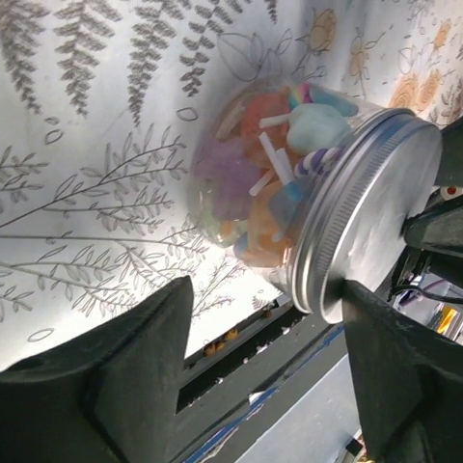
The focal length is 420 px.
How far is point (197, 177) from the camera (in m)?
0.160
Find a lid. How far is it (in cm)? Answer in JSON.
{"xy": [373, 192], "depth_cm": 12.7}
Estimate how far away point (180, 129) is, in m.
0.145
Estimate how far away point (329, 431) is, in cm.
57.9
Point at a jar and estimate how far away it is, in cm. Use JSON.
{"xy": [316, 163], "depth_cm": 13.0}
